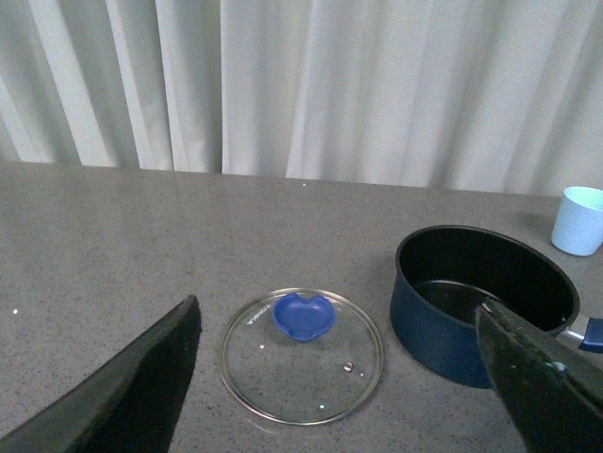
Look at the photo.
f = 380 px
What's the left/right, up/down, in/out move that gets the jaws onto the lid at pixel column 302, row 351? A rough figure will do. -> left 6 mm, down 231 mm, forward 197 mm
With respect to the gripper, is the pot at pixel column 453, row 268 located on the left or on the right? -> right
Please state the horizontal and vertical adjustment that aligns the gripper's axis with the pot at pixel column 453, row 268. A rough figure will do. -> right 185 mm, down 207 mm
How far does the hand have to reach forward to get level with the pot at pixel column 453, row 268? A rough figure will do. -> approx. 310 mm
